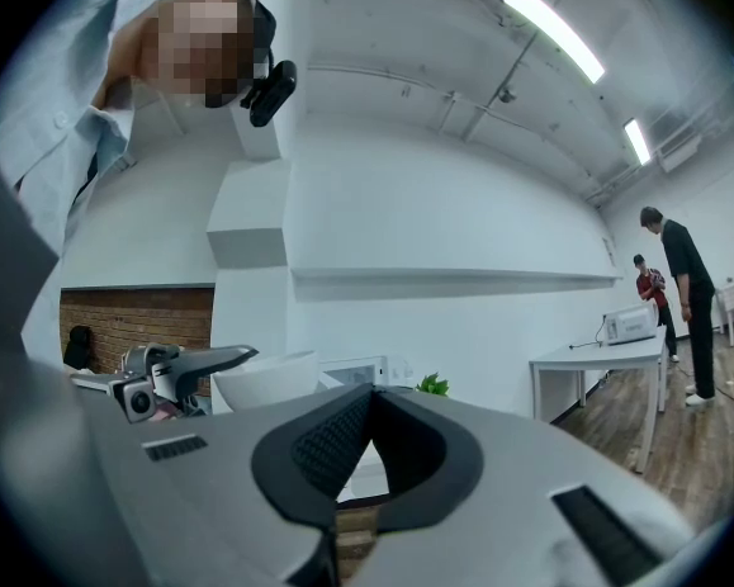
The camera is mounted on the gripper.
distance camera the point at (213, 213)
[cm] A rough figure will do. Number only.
79
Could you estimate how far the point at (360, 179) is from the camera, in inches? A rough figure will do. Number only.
47
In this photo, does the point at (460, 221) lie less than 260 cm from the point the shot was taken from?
Yes.
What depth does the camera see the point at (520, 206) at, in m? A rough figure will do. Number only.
1.48
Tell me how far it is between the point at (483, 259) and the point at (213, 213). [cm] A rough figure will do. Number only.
167
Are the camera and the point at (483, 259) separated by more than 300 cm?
No.
